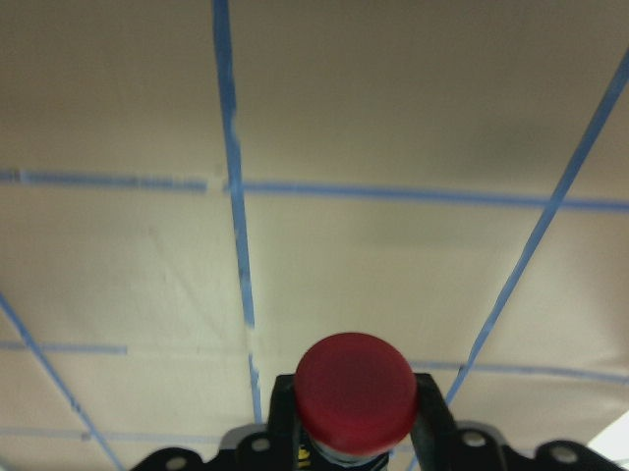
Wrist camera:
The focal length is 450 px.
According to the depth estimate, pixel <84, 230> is 372 millimeters from the camera.
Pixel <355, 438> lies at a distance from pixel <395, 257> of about 271 millimeters.
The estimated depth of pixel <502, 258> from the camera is 386 millimeters.
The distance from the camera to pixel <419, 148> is 312 millimeters.
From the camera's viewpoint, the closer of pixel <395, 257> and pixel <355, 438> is pixel <355, 438>.
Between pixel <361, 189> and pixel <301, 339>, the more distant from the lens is pixel <301, 339>.
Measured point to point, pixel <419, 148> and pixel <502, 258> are 139 millimeters apart.
